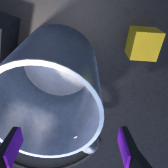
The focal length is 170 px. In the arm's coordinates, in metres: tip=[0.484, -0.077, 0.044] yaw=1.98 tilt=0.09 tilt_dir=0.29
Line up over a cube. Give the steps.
Cube: pixel (144, 43)
Going straight down, the gripper lands at: (75, 80)
Gap right in the picture ~ 0.065 m
Gap up in the picture ~ 0.048 m
Picture right, in the arm's axes = (cos(yaw), sin(yaw)) = (cos(1.98), sin(1.98)) = (-0.398, 0.917)
Picture up, in the arm's axes = (-sin(yaw), cos(yaw)) = (-0.917, -0.398)
Move = gap right * picture right + gap up * picture up = 0.065 * (-0.398, 0.917) + 0.048 * (-0.917, -0.398) = (-0.070, 0.041) m
New position = tip + move = (0.484, -0.077) + (-0.070, 0.041) = (0.414, -0.036) m
Distance to move = sqrt((-0.070)**2 + 0.041**2) = 0.081 m
Lined up before the move (within 0.02 m)? 0.081 >= 0.02, so no
